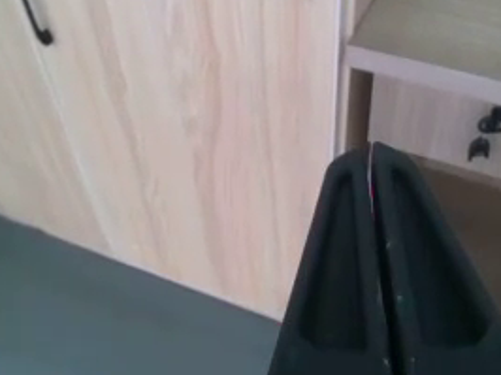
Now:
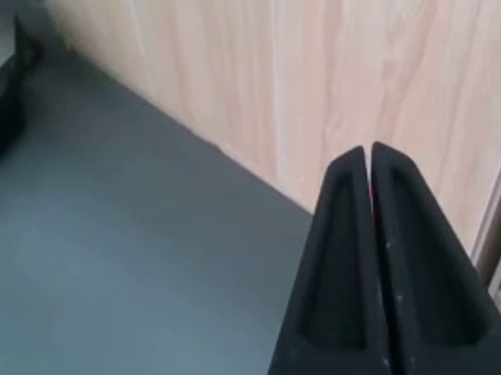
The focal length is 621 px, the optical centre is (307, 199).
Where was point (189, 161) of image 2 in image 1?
[10, 252]
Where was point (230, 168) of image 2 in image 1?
[60, 248]
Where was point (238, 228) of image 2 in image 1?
[82, 315]
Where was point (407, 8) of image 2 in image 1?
[190, 61]
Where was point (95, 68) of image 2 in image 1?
out of view
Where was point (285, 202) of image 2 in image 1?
[129, 271]
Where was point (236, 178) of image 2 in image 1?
[69, 257]
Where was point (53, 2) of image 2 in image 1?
out of view
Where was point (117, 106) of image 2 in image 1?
out of view
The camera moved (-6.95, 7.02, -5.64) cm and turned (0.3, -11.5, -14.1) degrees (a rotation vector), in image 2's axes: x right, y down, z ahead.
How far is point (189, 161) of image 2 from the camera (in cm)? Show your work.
Same point in image 1: (10, 252)
Lens distortion: small
Without the rotation = (10, 252) rotated by (-0.3, 11.5, 14.1) degrees = (146, 197)
Parallax in x = 146 - 189 = -43 px
Pixels from centre = 146 - 307 = -161 px
Depth = (focal length * move right - pixels from centre * move ahead) / parallax = (621 * (-6.95) - (-161) * (-5.64)) / (-43) = (-4315.95 - 908.04) / (-43) = -5223.99 / (-43) = 121.5 cm
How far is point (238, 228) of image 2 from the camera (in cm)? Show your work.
Same point in image 1: (82, 315)
Lens distortion: small
Without the rotation = (82, 315) rotated by (-0.3, 11.5, 14.1) degrees = (194, 272)
Parallax in x = 194 - 238 = -44 px
Pixels from centre = 194 - 307 = -113 px
Depth = (focal length * move right - pixels from centre * move ahead) / parallax = (621 * (-6.95) - (-113) * (-5.64)) / (-44) = (-4315.95 - 637.32) / (-44) = -4953.27 / (-44) = 112.6 cm
